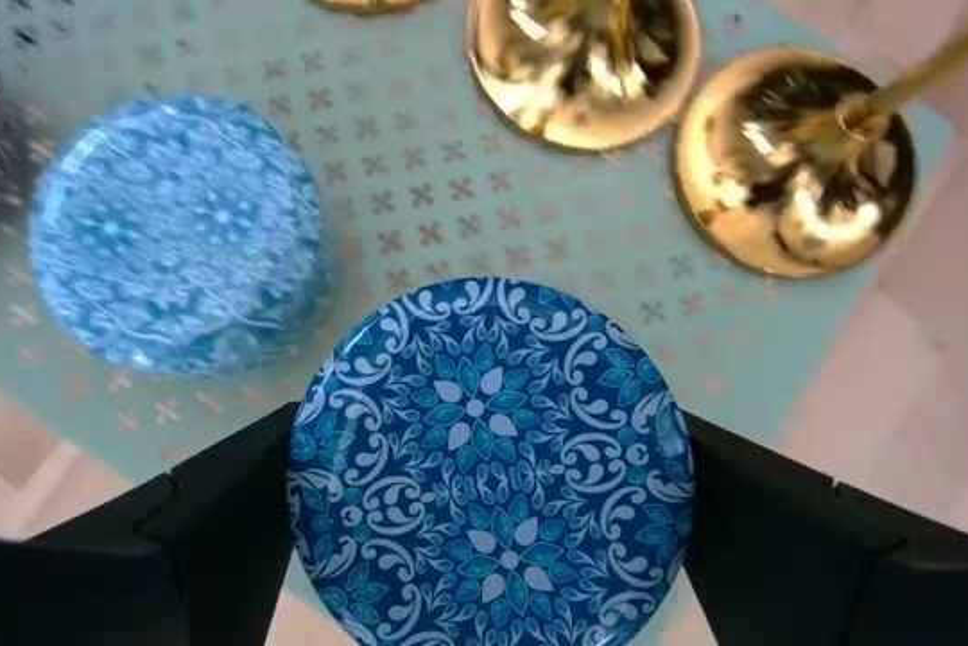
Loading items starting from the right side of the image, is the light blue disc at (x=172, y=235) loaded after or before the dark blue patterned disc at (x=490, y=456)? -> After.
If the column index for the dark blue patterned disc at (x=490, y=456) were accidentally copied from the light blue disc at (x=172, y=235), would it be too large or too small, with columns numbered left to right? -> Too small.
